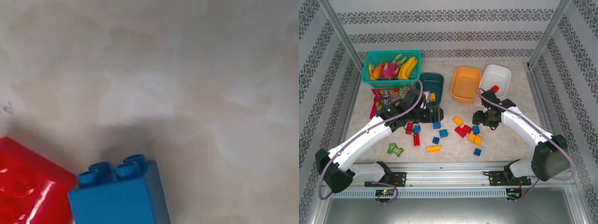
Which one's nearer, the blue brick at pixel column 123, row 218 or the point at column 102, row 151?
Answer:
The blue brick at pixel column 123, row 218.
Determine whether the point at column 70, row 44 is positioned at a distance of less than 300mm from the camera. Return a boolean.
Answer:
True
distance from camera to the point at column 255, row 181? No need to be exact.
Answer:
178mm.
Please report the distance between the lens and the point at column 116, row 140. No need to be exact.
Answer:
185mm.
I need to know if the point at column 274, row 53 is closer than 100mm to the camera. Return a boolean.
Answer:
False
